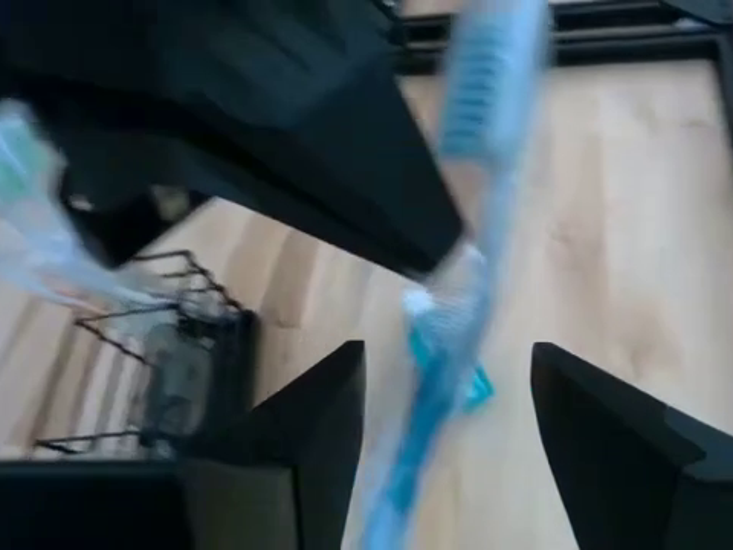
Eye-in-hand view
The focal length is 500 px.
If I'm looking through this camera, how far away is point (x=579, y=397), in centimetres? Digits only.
7.8
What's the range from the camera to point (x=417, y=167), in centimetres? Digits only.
9.0
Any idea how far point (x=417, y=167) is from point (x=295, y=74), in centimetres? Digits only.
2.6
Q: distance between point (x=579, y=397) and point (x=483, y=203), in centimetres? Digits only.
3.9
